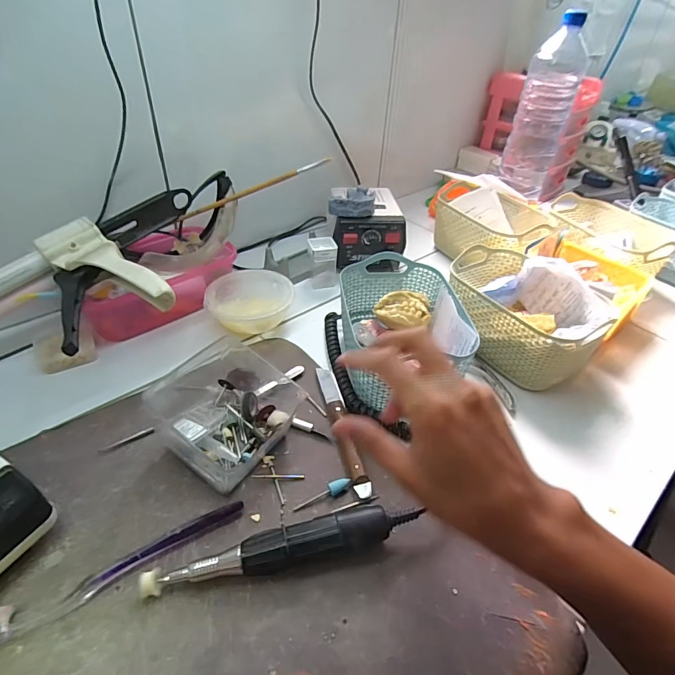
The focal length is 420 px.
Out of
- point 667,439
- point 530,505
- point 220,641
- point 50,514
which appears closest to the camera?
point 530,505

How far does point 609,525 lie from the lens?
348 millimetres

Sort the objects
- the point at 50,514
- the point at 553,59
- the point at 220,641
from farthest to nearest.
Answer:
the point at 553,59
the point at 50,514
the point at 220,641

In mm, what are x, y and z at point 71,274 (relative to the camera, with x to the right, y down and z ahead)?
(-260, -61, 412)

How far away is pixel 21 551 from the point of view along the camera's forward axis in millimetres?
283

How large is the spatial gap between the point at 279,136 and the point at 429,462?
661 millimetres

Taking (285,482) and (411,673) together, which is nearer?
(411,673)

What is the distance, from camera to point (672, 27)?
1.39m

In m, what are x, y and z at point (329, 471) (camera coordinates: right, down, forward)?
(-0.007, 0.116, 0.364)

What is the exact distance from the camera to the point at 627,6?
1016 mm

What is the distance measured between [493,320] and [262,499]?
287 mm

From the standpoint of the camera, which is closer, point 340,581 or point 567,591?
point 567,591

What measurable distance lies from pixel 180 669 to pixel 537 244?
553 mm

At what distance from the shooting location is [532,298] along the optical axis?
1.691 ft

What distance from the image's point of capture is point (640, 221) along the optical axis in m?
0.64

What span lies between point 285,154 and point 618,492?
27.05 inches

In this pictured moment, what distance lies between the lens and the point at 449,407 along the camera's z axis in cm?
24.2

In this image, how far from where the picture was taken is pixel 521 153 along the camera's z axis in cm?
72.2

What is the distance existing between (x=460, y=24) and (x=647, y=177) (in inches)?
20.78

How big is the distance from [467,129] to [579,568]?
2.950ft

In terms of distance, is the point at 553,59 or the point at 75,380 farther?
the point at 553,59

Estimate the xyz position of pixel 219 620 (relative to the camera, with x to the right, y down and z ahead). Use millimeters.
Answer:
(-77, 185, 275)

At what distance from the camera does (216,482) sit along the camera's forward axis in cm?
34.2
